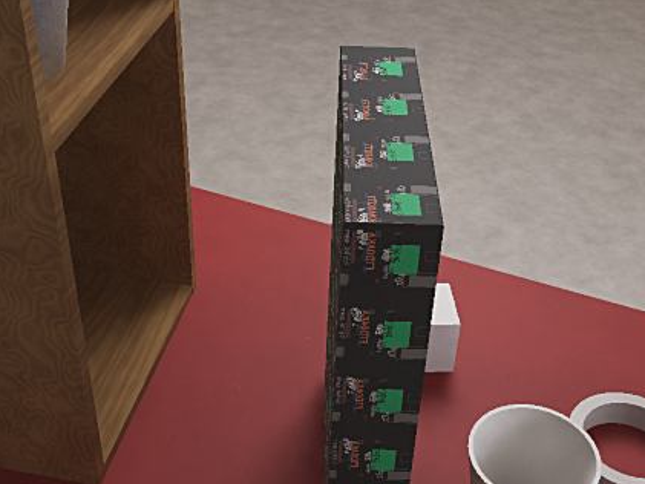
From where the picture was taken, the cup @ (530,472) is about 691 millimetres away.
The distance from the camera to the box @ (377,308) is 486 millimetres.
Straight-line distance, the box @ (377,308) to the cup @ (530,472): 276 millimetres.
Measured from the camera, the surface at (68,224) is 859 millimetres away.
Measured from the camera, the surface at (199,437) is 742 millimetres away.
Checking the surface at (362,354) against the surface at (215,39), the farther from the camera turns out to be the surface at (215,39).
